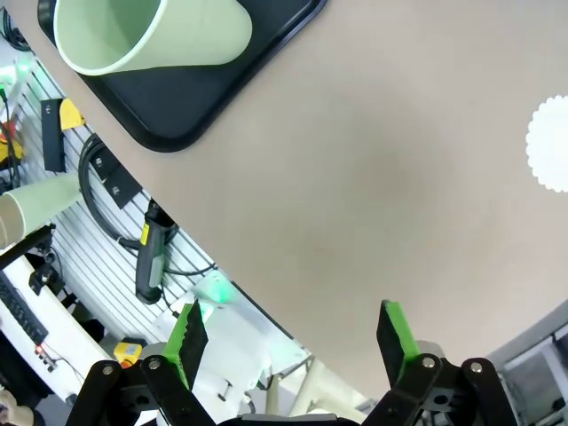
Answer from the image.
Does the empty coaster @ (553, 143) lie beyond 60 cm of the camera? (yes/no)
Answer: No.
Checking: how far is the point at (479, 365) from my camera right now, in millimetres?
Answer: Roughly 85 mm.
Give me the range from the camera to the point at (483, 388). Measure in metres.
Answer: That's 0.07 m.
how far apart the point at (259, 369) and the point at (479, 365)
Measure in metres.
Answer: That's roughly 0.52 m.
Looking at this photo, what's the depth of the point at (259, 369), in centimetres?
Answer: It's about 54 cm away.
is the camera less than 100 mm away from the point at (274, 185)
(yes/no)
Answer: No.
